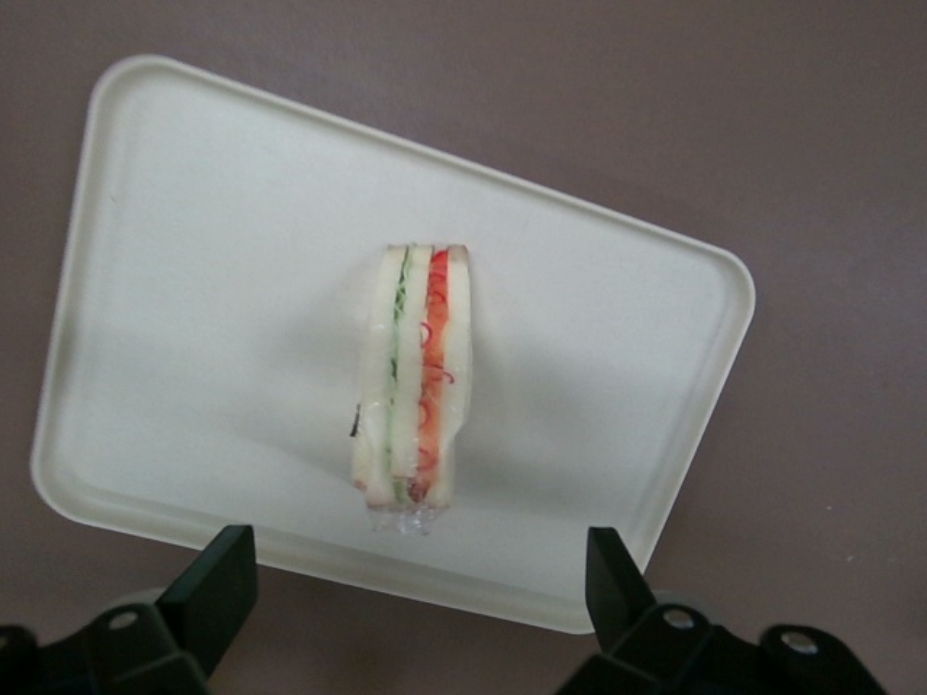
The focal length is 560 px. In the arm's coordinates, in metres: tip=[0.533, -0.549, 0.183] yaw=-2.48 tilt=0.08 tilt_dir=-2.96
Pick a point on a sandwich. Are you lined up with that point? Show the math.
Sandwich: at (416, 382)
Where the gripper would land: (424, 432)
Error right in the image ≈ -0.003 m
Error up in the image ≈ 0.017 m
Image right, in the arm's axes = (cos(yaw), sin(yaw)) = (cos(-2.48), sin(-2.48)) = (-0.789, -0.614)
Image up, in the arm's axes = (-sin(yaw), cos(yaw)) = (0.614, -0.789)
Move = error right × image right + error up × image up = -0.003 × (-0.789, -0.614) + 0.017 × (0.614, -0.789) = (0.013, -0.012) m
New position = tip + move = (0.533, -0.549) + (0.013, -0.012) = (0.546, -0.561) m
Distance to move = √(0.013² + (-0.012)²) = 0.018 m
Lined up (within 0.02 m)? 0.018 < 0.02, so yes
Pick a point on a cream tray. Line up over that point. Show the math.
Cream tray: at (204, 277)
Where the gripper would land: (424, 432)
Error right in the image ≈ -0.121 m
Error up in the image ≈ 0.064 m
Image right, in the arm's axes = (cos(yaw), sin(yaw)) = (cos(-2.48), sin(-2.48)) = (-0.789, -0.614)
Image up, in the arm's axes = (-sin(yaw), cos(yaw)) = (0.614, -0.789)
Move = error right × image right + error up × image up = -0.121 × (-0.789, -0.614) + 0.064 × (0.614, -0.789) = (0.135, 0.024) m
New position = tip + move = (0.533, -0.549) + (0.135, 0.024) = (0.668, -0.525) m
Distance to move = √(0.135² + 0.024²) = 0.137 m
Lined up to begin with (within 0.02 m)? 0.137 ≥ 0.02, so no
